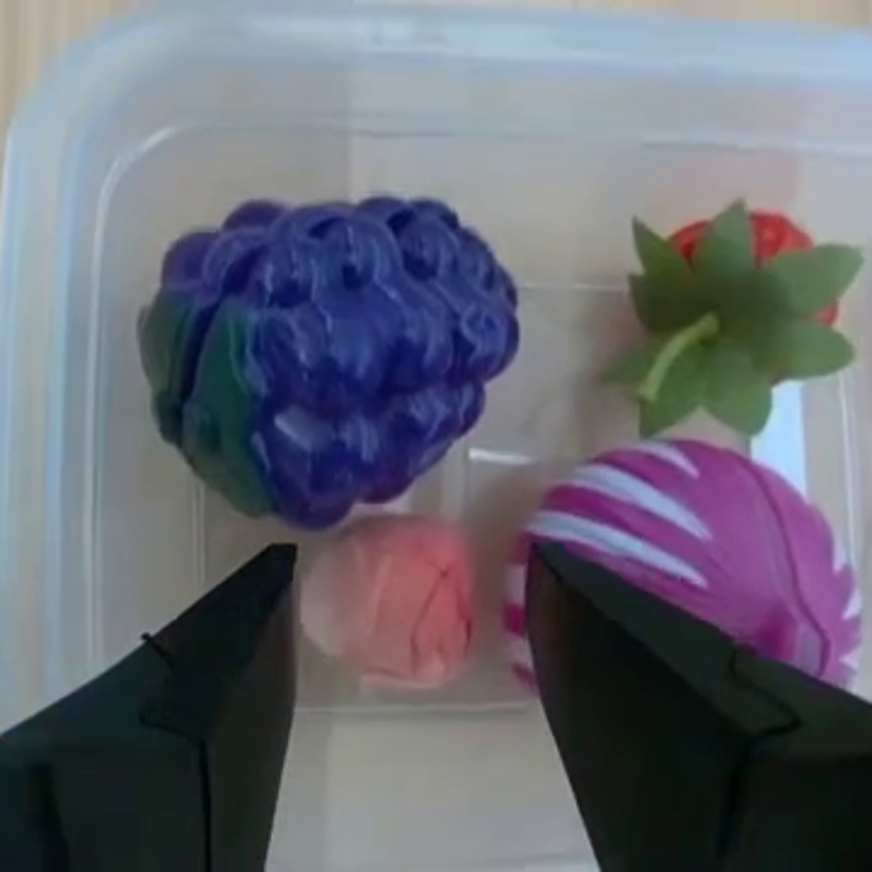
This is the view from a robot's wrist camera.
Suppose the magenta striped fruit at <686, 570> is rotated so it points at the dark blue-purple fruit at <323, 354>. Does it then point left or right in the camera's view?
left

An instruction says 'move ___ from the magenta striped fruit at <686, 570> to reach the dark blue-purple fruit at <323, 354>' in the camera's view. Which word would make it wrong, left or right?
right

